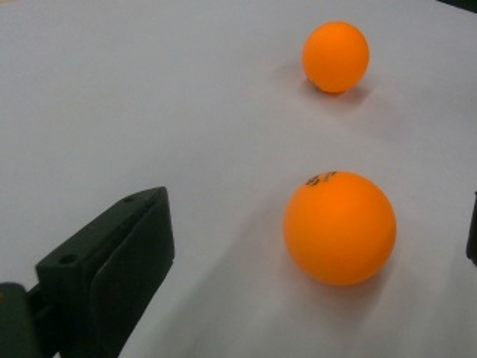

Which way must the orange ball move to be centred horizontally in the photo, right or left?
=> left
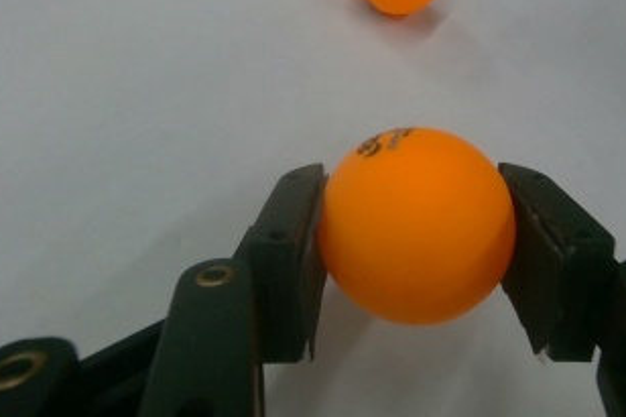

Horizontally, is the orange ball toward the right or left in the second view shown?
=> right
